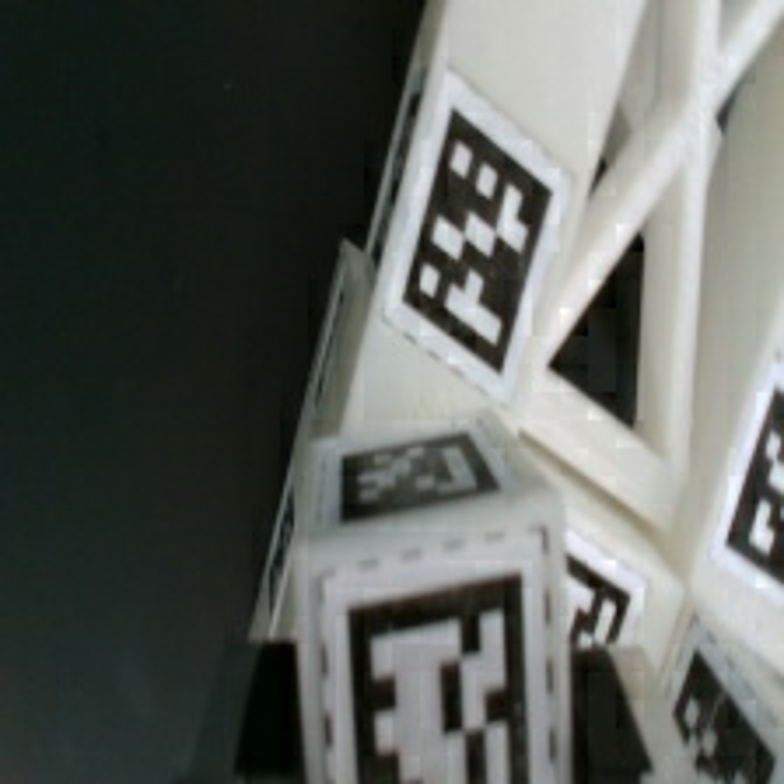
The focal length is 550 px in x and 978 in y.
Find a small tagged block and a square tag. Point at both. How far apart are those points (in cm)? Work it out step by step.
Small tagged block: at (428, 572), depth: about 6.2 cm
Square tag: at (470, 246), depth: about 9.7 cm
Difference across the image: about 2.7 cm
Depth difference = 9.7 - 6.2 = 3.5 cm
Straight-line distance = sqrt(difference across the image^2 + depth difference^2) = sqrt(2.7^2 + 3.5^2) = 4.4 cm
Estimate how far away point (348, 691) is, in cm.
6.2
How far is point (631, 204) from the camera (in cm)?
11.0
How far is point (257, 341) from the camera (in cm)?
19.3
